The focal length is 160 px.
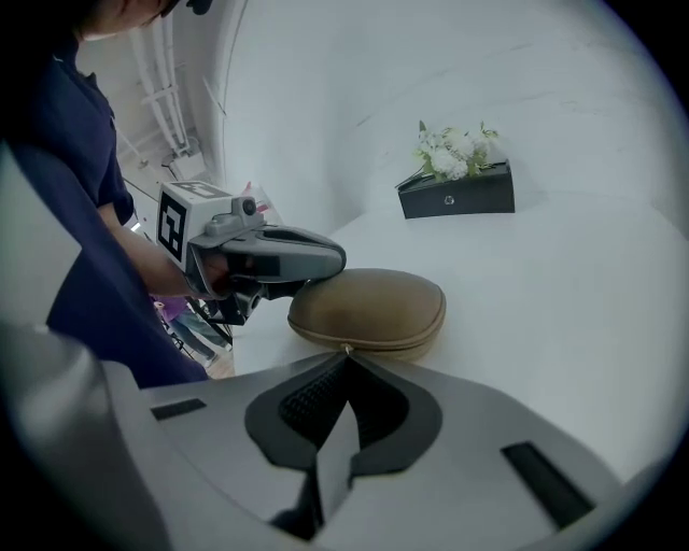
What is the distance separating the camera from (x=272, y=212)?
138.2cm

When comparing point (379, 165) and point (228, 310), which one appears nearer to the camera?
point (228, 310)

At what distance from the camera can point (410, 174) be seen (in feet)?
1.415

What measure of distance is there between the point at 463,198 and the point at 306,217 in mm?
999

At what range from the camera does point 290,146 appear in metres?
0.705

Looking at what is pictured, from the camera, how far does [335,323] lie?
12.4 centimetres

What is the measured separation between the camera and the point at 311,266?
13.2 cm

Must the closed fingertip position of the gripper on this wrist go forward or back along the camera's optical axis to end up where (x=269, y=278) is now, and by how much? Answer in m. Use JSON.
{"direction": "forward", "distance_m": 0.024}

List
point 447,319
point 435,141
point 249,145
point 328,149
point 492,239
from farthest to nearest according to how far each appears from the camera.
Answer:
1. point 249,145
2. point 328,149
3. point 435,141
4. point 492,239
5. point 447,319

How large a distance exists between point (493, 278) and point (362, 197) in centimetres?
58.6

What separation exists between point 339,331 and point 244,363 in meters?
0.190

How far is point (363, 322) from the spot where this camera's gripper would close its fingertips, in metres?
0.029

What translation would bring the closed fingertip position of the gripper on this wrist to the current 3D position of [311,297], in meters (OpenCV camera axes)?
(-0.023, -0.032, 0.031)

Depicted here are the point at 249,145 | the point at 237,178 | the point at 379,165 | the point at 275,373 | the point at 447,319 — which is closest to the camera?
the point at 275,373

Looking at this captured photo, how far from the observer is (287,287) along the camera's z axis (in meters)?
0.184

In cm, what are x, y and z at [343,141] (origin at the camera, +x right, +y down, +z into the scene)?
(-1.1, -48.1, 50.0)

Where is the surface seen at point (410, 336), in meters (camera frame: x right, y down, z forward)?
(0.048, 0.048, 0.114)

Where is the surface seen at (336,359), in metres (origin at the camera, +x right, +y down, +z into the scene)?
(-0.007, 0.054, 0.094)

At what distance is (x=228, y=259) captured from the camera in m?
0.130

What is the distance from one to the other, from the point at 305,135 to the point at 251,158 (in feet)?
2.885

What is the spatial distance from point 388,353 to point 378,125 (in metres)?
0.574

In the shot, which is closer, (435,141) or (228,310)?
(228,310)

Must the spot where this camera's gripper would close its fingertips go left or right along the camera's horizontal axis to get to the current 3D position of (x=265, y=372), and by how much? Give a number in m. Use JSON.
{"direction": "left", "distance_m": 0.034}

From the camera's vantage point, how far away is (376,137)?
41.6 centimetres

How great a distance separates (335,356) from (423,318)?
74 millimetres

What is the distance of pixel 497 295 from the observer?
12.5 cm

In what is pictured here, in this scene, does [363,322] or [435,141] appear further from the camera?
[435,141]
